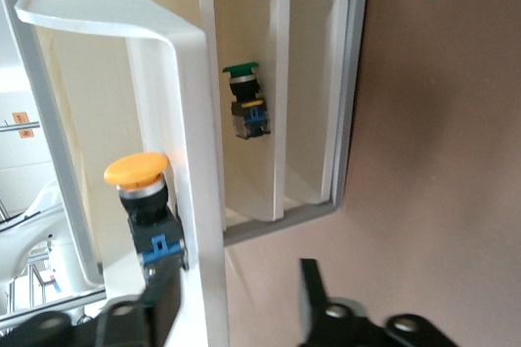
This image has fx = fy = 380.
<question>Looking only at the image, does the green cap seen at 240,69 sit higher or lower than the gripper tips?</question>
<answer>higher</answer>
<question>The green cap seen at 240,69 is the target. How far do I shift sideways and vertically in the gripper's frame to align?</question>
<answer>1.2 centimeters left, then 12.2 centimeters up</answer>
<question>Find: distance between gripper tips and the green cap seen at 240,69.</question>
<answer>26.4 centimeters</answer>
